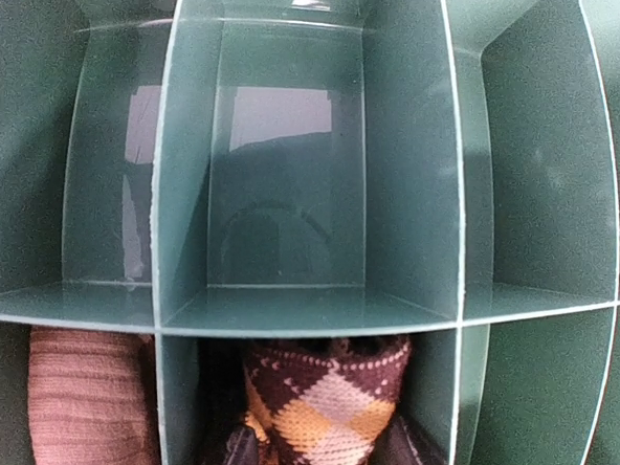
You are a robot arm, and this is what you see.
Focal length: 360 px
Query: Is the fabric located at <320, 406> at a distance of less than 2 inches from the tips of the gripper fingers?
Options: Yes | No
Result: Yes
